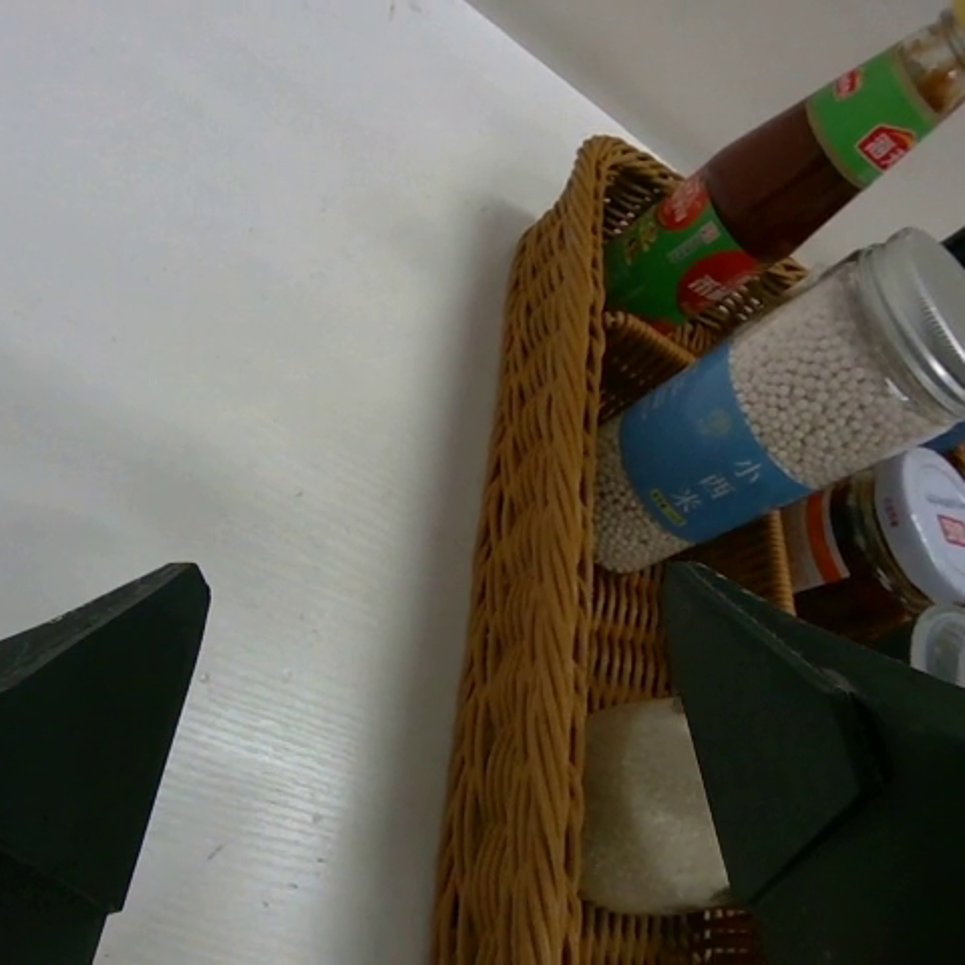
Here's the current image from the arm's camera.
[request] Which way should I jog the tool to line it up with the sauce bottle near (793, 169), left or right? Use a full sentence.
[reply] Relative to the end effector, the sauce bottle near (793, 169) falls on the right.
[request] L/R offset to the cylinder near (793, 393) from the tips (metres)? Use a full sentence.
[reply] The TCP must translate sideways to align with the cylinder near (793, 393), by 0.106 m right.
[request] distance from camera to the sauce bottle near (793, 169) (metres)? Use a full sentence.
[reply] The distance from the camera to the sauce bottle near (793, 169) comes out to 0.296 m.
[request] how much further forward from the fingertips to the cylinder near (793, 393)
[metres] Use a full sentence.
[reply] Along the gripper's pointing direction, the cylinder near (793, 393) lies ahead of the fingertips by 0.090 m.
